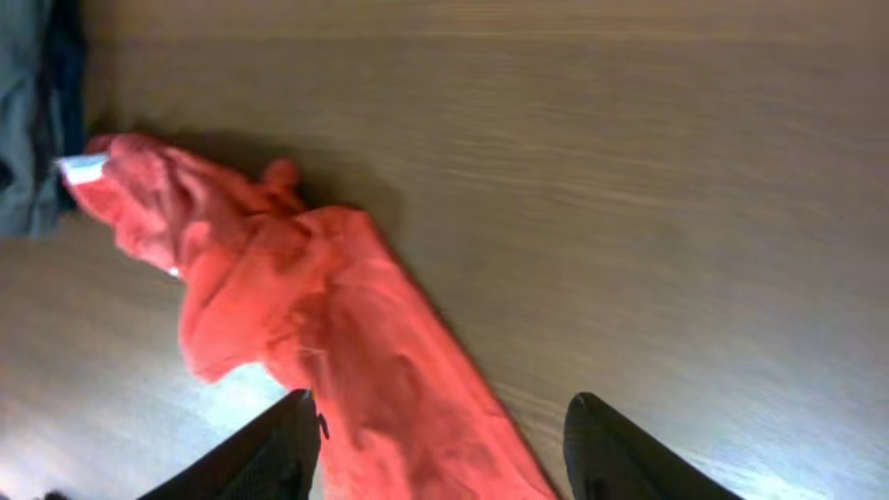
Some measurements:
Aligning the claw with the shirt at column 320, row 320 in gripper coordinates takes 10 centimeters left and 13 centimeters down.
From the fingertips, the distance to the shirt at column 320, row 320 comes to 28 centimeters.
